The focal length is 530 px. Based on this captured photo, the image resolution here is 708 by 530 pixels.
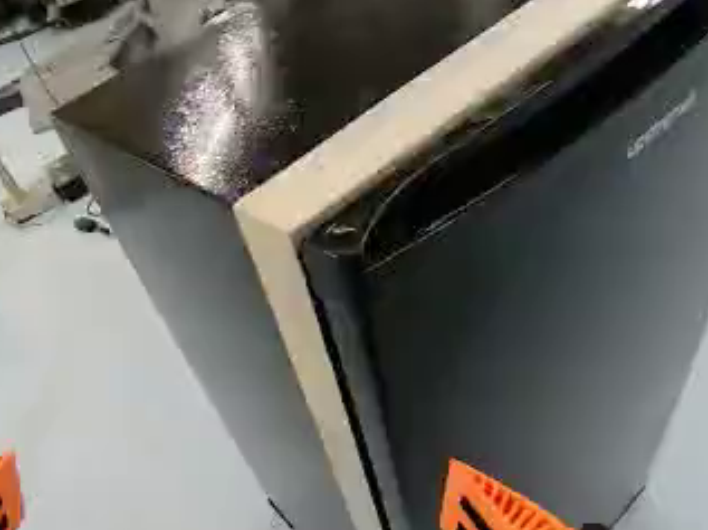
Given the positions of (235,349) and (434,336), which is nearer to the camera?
(434,336)

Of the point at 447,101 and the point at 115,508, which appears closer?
the point at 447,101

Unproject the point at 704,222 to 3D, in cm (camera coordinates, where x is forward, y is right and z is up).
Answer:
(51.1, 27.9, 2.9)

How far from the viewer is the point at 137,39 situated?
3.708m

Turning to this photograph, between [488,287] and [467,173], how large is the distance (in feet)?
0.218

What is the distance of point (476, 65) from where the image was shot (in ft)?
1.104

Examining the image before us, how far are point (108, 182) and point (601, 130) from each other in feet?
1.169

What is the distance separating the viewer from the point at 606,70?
330mm

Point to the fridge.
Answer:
(175, 220)

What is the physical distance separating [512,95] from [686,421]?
88.4 cm

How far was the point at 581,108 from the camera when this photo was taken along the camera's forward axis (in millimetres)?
316

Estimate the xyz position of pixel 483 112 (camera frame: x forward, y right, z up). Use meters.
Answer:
(0.300, 0.061, 0.073)

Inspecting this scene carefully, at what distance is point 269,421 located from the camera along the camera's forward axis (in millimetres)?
511

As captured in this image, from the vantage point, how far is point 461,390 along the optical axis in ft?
1.108

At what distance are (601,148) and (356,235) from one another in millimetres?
165

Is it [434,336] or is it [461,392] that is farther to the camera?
[461,392]

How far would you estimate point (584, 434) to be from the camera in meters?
0.546

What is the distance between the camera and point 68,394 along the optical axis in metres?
1.249
